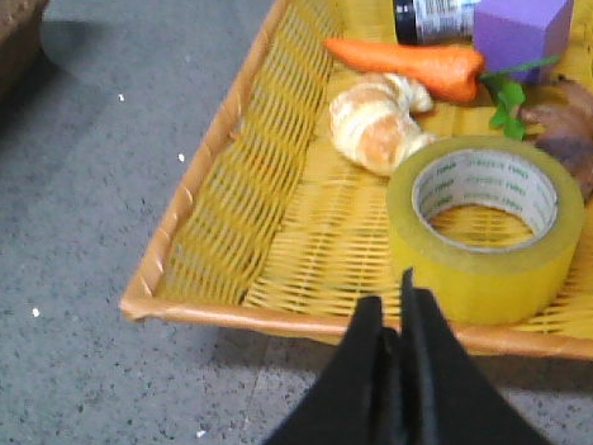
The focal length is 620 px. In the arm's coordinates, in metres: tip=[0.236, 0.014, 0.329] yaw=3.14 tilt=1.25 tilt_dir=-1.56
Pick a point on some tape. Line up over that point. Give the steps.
Tape: pixel (480, 285)
Going straight down, the gripper lands: below the image
Gap right in the image ≈ 0.034 m
Gap up in the image ≈ 0.139 m
Image right, in the arm's axes = (cos(yaw), sin(yaw)) = (cos(3.14), sin(3.14)) = (-1.000, 0.002)
Image up, in the arm's axes = (-sin(yaw), cos(yaw)) = (-0.002, -1.000)
Move = gap right × image right + gap up × image up = 0.034 × (-1.000, 0.002) + 0.139 × (-0.002, -1.000) = (-0.034, -0.139) m
Target = tip + move = (0.236, 0.014) + (-0.034, -0.139) = (0.202, -0.125) m
Distance to move = √((-0.034)² + (-0.139)²) = 0.143 m
Lined up already (within 0.02 m)? 0.143 ≥ 0.02, so no
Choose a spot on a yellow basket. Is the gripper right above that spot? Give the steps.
Yellow basket: pixel (269, 241)
Going straight down, the gripper lands: below the image
Gap right in the image ≈ -0.089 m
Gap up in the image ≈ 0.206 m
Image right, in the arm's axes = (cos(yaw), sin(yaw)) = (cos(3.14), sin(3.14)) = (-1.000, 0.002)
Image up, in the arm's axes = (-sin(yaw), cos(yaw)) = (-0.002, -1.000)
Move = gap right × image right + gap up × image up = -0.089 × (-1.000, 0.002) + 0.206 × (-0.002, -1.000) = (0.089, -0.206) m
Target = tip + move = (0.236, 0.014) + (0.089, -0.206) = (0.325, -0.192) m
Distance to move = √(0.089² + (-0.206)²) = 0.224 m
Lined up (within 0.02 m)? 0.224 ≥ 0.02, so no
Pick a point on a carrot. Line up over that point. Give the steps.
Carrot: pixel (449, 70)
Going straight down, the gripper lands: below the image
Gap right in the image ≈ 0.035 m
Gap up in the image ≈ 0.349 m
Image right, in the arm's axes = (cos(yaw), sin(yaw)) = (cos(3.14), sin(3.14)) = (-1.000, 0.002)
Image up, in the arm's axes = (-sin(yaw), cos(yaw)) = (-0.002, -1.000)
Move = gap right × image right + gap up × image up = 0.035 × (-1.000, 0.002) + 0.349 × (-0.002, -1.000) = (-0.036, -0.349) m
Target = tip + move = (0.236, 0.014) + (-0.036, -0.349) = (0.200, -0.335) m
Distance to move = √((-0.036)² + (-0.349)²) = 0.351 m
Lined up already (within 0.02 m)? 0.351 ≥ 0.02, so no
